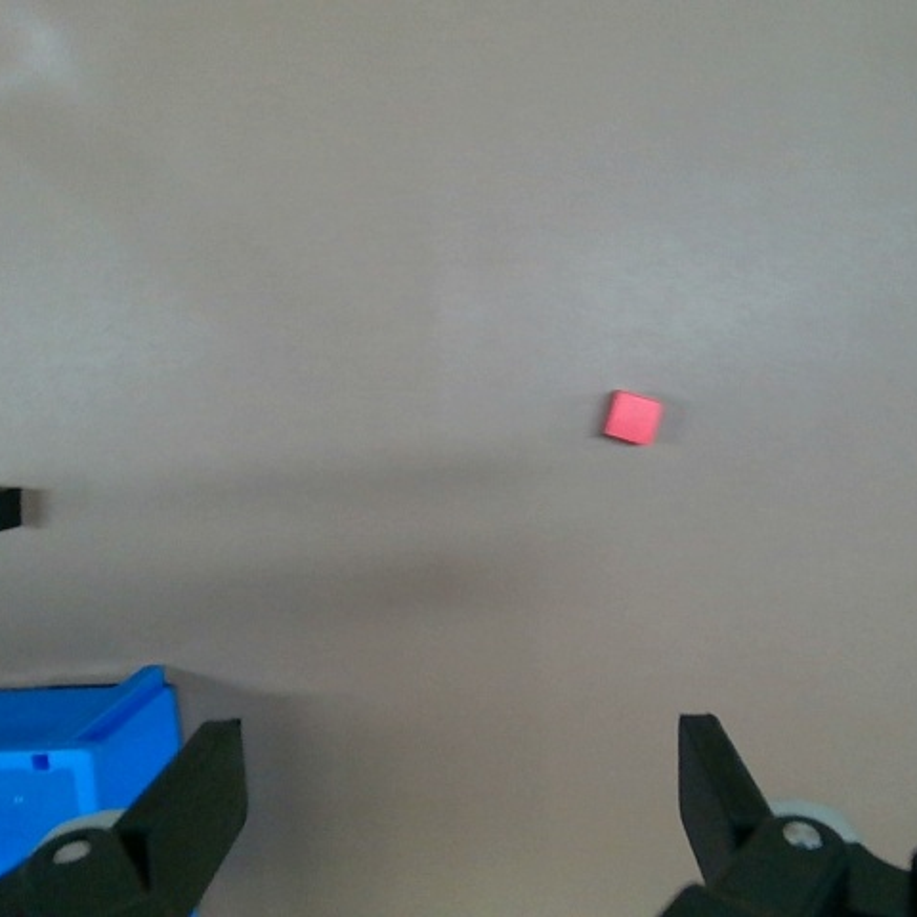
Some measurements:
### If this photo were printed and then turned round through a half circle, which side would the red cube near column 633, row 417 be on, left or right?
left

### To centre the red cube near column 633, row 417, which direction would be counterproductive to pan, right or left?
left

